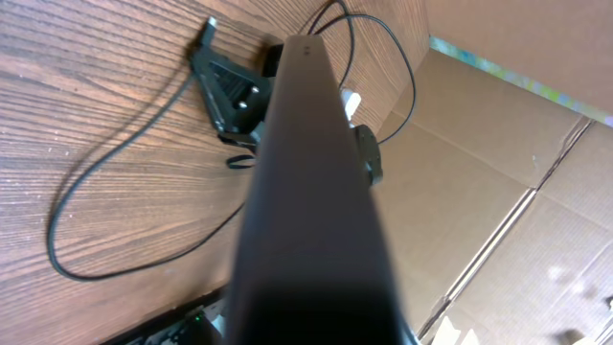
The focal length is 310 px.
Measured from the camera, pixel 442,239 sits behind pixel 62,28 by 70.5 cm.
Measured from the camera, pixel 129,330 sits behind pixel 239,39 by 13.9 cm.
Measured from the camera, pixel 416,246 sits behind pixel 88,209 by 64.1 cm.
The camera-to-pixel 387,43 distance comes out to 65.8 cm.
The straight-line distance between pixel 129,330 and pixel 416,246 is 76.3 cm.
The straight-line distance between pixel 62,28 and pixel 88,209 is 16.9 cm.
